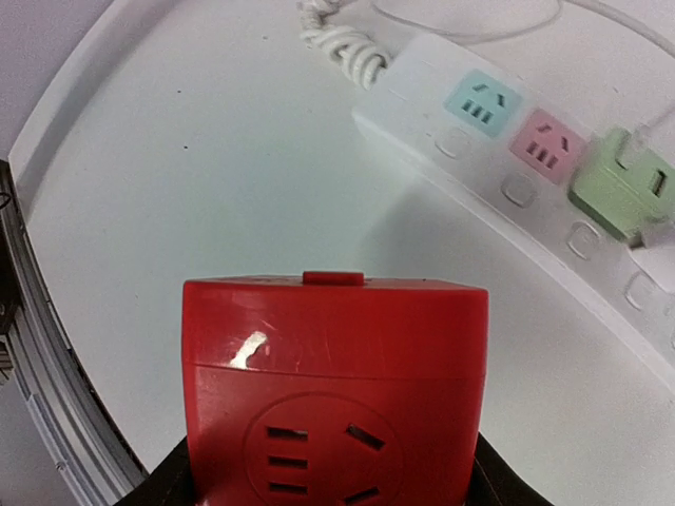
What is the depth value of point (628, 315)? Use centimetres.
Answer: Seen from the camera, point (628, 315) lies at a depth of 13.7 centimetres.
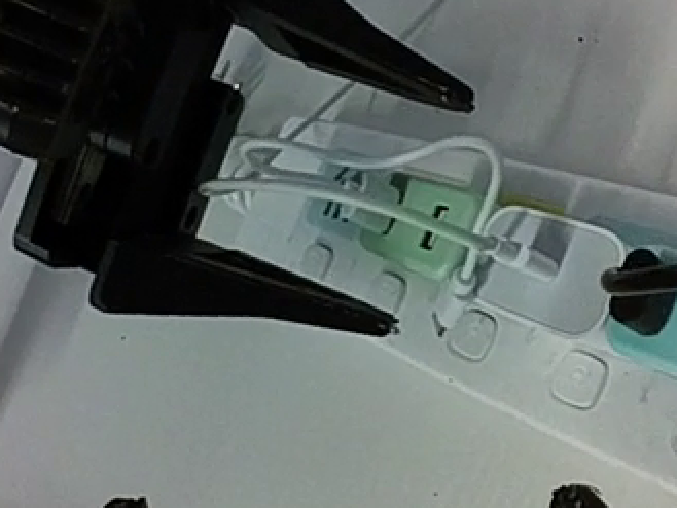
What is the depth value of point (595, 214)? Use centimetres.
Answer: Seen from the camera, point (595, 214) lies at a depth of 20.8 centimetres.
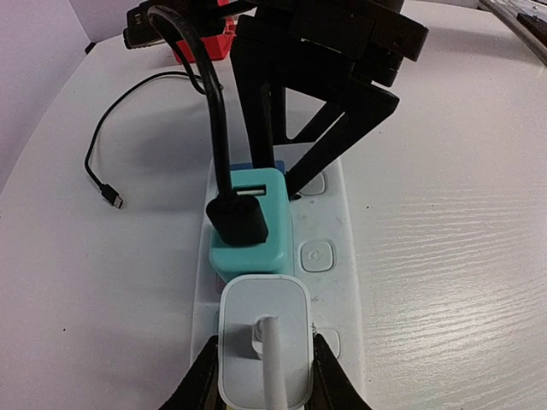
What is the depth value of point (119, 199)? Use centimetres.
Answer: Seen from the camera, point (119, 199) lies at a depth of 20.1 centimetres.
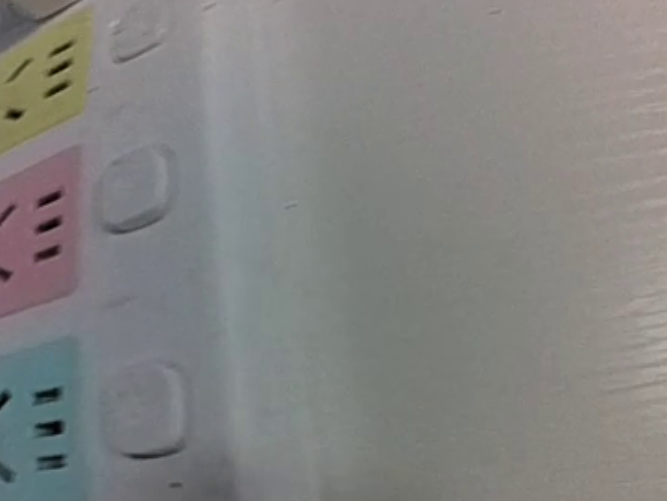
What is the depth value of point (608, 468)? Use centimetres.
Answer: Seen from the camera, point (608, 468) lies at a depth of 9.9 centimetres.
